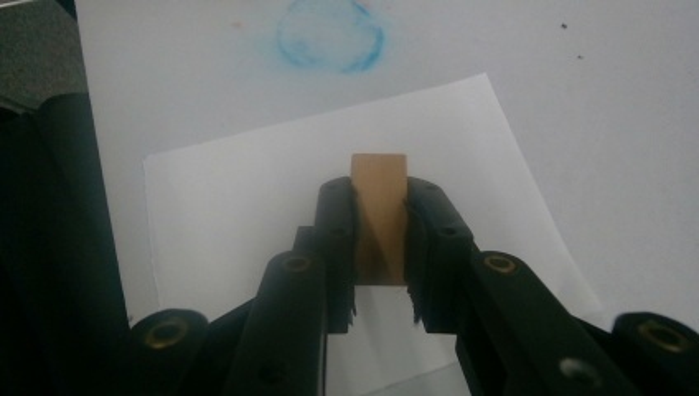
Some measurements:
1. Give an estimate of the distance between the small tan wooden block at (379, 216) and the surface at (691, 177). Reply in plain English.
Straight-line distance, the small tan wooden block at (379, 216) to the surface at (691, 177): 0.147 m.
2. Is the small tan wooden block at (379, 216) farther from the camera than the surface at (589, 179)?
no
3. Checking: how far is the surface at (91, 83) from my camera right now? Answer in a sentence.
Seen from the camera, the surface at (91, 83) lies at a depth of 0.150 m.
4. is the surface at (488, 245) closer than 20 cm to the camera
yes
